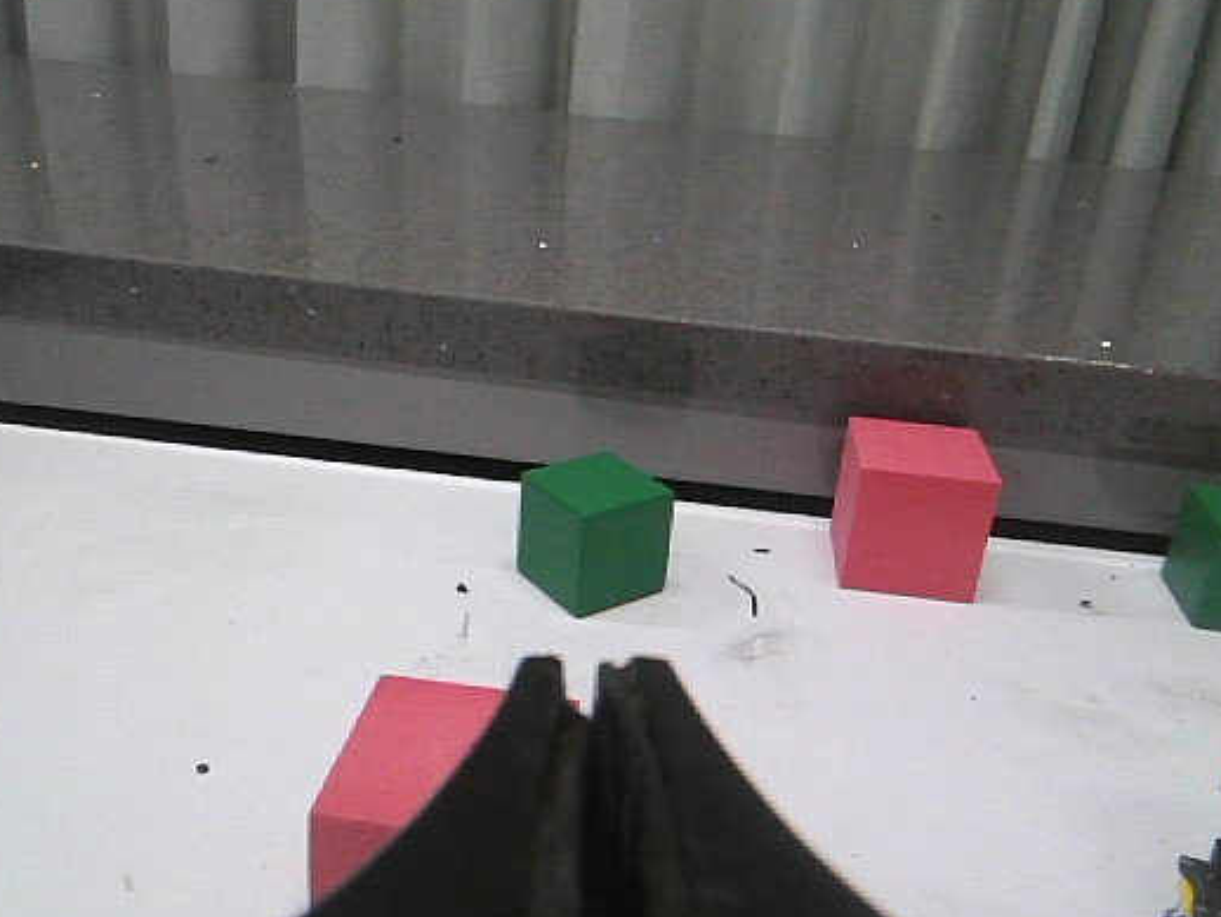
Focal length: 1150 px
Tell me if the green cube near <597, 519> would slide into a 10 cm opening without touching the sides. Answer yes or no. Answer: yes
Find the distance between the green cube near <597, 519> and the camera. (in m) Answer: It's about 0.466 m away.
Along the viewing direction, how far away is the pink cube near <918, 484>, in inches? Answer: The depth is 19.5 in.
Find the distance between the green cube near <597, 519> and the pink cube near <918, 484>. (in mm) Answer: Around 141 mm, point to point.
